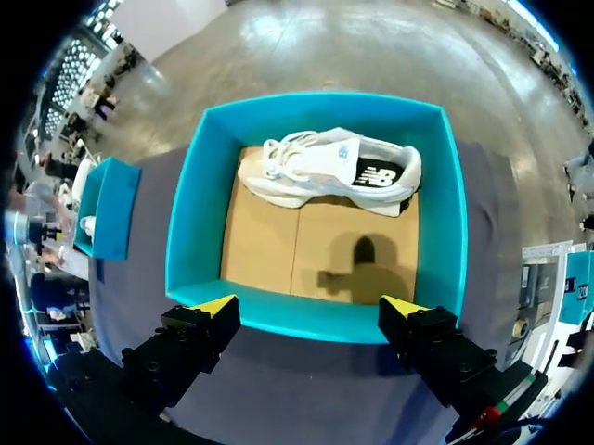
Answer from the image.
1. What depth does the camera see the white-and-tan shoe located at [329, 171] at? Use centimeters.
22.9 cm
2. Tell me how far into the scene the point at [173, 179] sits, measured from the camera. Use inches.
16.1 in
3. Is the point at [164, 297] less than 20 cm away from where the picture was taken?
No
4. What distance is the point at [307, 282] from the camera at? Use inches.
12.4 in
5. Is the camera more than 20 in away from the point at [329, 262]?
No
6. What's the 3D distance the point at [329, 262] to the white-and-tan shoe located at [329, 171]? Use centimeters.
15.2 cm
